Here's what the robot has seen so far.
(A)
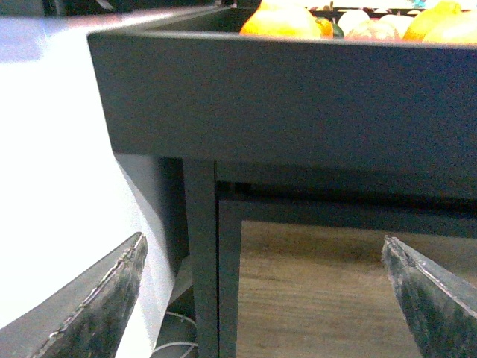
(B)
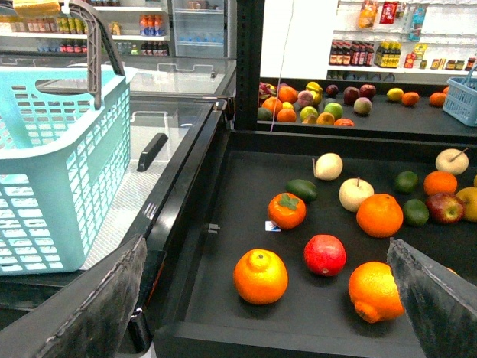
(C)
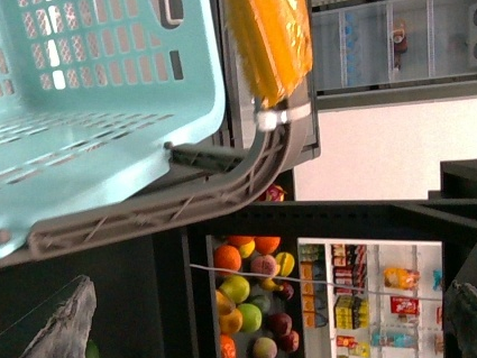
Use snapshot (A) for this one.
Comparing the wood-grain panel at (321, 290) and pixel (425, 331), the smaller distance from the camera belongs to pixel (425, 331).
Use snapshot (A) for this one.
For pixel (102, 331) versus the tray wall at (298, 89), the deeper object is the tray wall at (298, 89).
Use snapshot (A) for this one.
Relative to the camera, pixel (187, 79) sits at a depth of 7.7 inches.
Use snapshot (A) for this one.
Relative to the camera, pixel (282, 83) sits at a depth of 7.5 inches.
